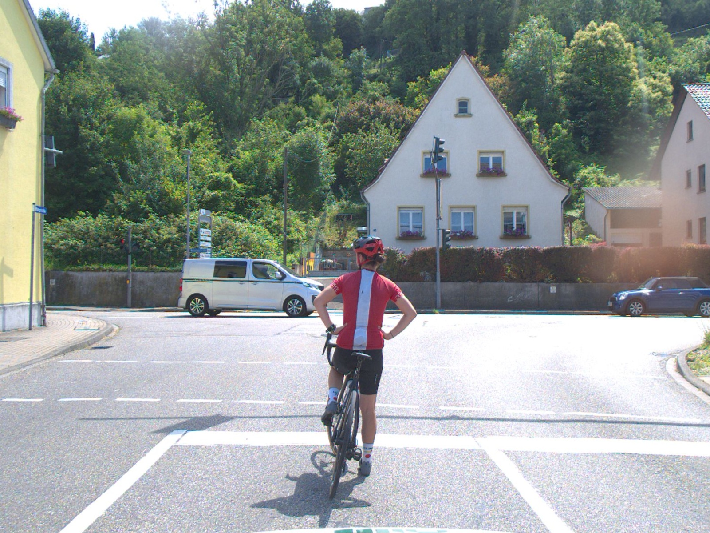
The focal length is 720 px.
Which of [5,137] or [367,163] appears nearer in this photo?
[5,137]

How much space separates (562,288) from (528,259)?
5.97ft

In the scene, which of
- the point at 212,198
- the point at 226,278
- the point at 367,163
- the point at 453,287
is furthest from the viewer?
the point at 367,163

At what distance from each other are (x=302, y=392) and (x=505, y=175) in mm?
28473

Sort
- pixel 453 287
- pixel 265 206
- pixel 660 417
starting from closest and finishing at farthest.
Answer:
pixel 660 417 → pixel 453 287 → pixel 265 206

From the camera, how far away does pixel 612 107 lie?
74.9 metres

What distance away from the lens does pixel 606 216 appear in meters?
50.2

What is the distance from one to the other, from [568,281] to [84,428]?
2579 cm

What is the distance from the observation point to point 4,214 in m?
15.9

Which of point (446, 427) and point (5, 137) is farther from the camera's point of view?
point (5, 137)

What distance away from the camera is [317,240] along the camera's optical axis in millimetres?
50410

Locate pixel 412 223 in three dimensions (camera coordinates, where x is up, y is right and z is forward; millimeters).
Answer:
(2051, 2889, 35993)

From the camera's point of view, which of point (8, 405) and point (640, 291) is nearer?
point (8, 405)

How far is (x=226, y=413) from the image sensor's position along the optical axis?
24.5 feet

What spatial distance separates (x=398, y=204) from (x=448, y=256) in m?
6.39

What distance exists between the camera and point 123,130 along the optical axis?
4257 cm

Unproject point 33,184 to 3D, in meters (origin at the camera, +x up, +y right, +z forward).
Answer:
(1.89, -7.72, 17.16)

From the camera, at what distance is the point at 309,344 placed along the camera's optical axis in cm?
1407

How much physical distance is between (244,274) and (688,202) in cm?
2831

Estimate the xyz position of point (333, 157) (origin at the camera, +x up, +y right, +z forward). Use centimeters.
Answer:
(929, -199, 6435)

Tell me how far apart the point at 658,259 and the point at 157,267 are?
21.4m

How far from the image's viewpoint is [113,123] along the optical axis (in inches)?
1701

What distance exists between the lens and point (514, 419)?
7.26 meters
